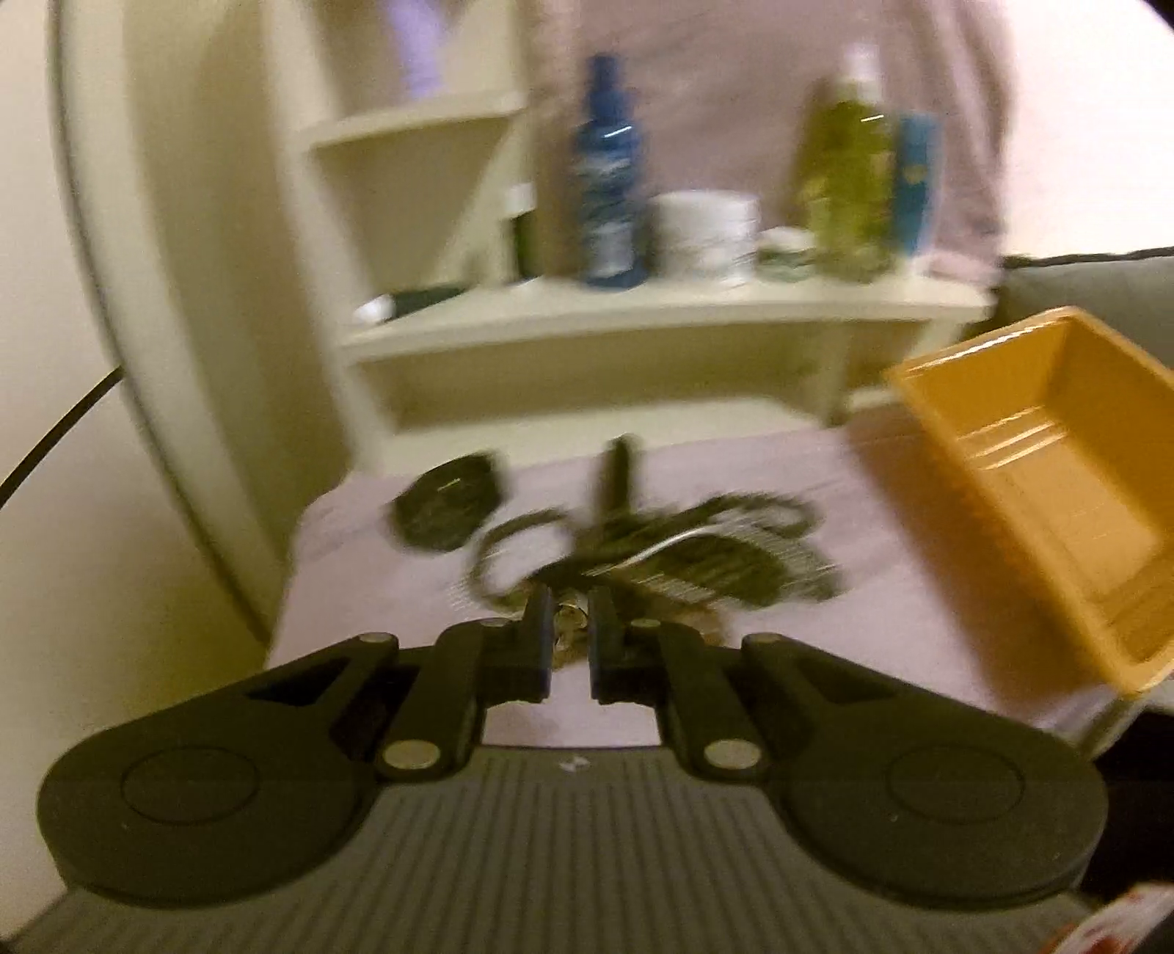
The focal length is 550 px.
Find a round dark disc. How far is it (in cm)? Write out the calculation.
Pixel: (445, 507)
Endpoints: (393, 533), (503, 481)
Apparent span = √((503 − 393)² + (533 − 481)²) = 122 px
True span ≈ 6.8 cm
Depth = focal length × true span ÷ apparent span = 550 × 6.8 ÷ 122 = 30.7 cm
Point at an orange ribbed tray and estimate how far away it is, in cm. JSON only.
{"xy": [1043, 485], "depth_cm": 27.2}
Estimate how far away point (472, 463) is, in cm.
31.1
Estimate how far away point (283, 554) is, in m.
0.491
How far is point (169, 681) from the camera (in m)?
0.339
